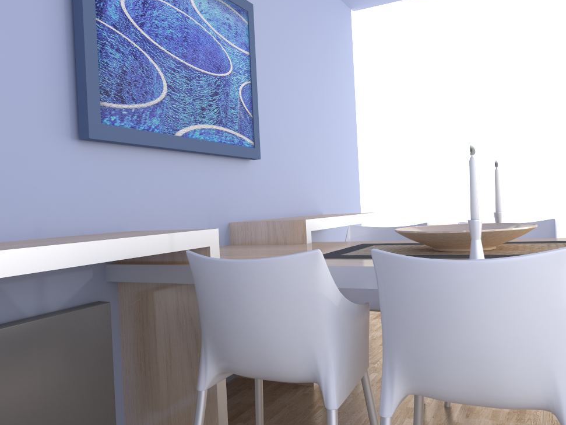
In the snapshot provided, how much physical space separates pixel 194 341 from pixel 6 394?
62 cm

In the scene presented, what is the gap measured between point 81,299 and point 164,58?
1090 millimetres

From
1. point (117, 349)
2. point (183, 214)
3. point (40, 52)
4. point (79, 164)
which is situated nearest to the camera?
point (40, 52)

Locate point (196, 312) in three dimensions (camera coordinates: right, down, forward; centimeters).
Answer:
(-32, 37, 191)

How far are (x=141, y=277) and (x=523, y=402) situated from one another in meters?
1.35

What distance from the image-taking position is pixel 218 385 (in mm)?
1889

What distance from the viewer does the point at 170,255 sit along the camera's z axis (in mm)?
1960

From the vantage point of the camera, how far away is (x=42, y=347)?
1687mm

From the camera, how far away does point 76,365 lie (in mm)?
1801

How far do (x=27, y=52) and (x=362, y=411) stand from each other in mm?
1931

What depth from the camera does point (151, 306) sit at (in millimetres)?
2010

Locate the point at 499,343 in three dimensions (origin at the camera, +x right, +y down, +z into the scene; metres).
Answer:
(0.48, 0.29, 1.13)

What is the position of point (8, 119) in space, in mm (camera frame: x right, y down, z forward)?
(-896, -302, 1696)

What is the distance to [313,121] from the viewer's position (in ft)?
12.7

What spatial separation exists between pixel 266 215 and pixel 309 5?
1.76 metres

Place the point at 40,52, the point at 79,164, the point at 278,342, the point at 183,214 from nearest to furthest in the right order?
the point at 278,342
the point at 40,52
the point at 79,164
the point at 183,214

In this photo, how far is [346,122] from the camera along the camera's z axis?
4.51 meters

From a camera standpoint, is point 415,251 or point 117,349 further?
point 117,349

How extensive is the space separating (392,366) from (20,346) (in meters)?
1.13

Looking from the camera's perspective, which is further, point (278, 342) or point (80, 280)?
point (80, 280)

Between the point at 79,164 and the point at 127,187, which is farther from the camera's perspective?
the point at 127,187

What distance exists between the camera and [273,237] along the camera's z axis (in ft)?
8.83

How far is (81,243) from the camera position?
1.37 metres
